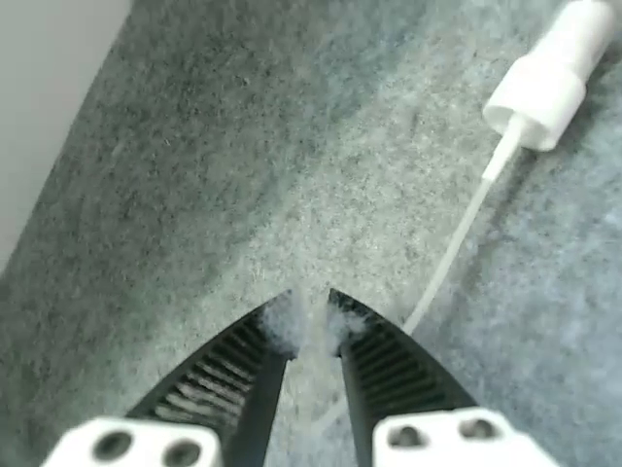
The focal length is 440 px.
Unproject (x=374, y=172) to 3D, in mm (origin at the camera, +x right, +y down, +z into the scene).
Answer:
(24, -23, 164)

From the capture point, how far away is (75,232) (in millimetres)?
238

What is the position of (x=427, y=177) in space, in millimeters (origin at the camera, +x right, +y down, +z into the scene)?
(41, -20, 154)

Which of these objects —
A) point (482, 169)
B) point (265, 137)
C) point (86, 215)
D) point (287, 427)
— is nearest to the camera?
point (482, 169)

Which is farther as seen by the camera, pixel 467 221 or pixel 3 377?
pixel 3 377

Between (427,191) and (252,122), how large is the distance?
84 millimetres

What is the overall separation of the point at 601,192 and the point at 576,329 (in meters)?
0.041

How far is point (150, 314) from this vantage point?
207 millimetres

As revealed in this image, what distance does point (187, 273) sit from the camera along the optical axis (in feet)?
0.654

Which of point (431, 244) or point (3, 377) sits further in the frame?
point (3, 377)

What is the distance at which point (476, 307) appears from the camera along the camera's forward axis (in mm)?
142

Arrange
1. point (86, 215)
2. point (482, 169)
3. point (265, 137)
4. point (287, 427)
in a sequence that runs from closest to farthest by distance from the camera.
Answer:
point (482, 169)
point (287, 427)
point (265, 137)
point (86, 215)

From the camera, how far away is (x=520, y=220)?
0.139 m

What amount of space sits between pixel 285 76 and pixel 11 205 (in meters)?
0.179

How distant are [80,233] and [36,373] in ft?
0.264

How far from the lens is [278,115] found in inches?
7.33

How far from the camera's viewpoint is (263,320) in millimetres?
114

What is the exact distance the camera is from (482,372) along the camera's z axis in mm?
139

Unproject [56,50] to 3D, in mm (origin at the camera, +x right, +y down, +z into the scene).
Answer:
(-131, -95, 226)

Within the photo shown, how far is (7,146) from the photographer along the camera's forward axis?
233 mm

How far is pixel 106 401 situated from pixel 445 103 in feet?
0.663

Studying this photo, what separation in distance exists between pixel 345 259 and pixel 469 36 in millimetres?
89
